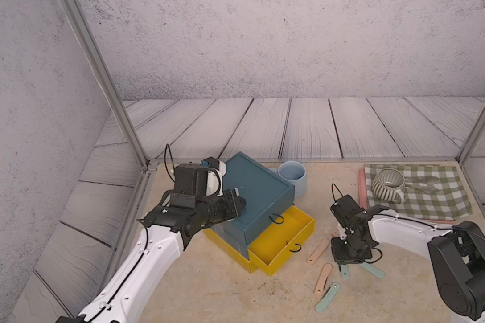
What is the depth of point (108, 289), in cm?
46.3
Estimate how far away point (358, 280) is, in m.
0.938
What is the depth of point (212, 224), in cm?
75.9
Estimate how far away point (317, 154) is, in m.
1.258
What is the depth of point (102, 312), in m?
0.434
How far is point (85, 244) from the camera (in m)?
0.922
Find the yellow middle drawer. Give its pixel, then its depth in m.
(279, 247), 0.843 m
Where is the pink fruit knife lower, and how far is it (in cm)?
(325, 272), 94.1 cm
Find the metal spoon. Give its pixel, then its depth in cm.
(429, 185), 115.3 cm
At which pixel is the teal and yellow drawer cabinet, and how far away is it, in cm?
(261, 237), 86.7 cm
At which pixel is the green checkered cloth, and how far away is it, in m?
(433, 191), 1.112 m
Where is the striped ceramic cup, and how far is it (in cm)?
(388, 184), 114.4 cm
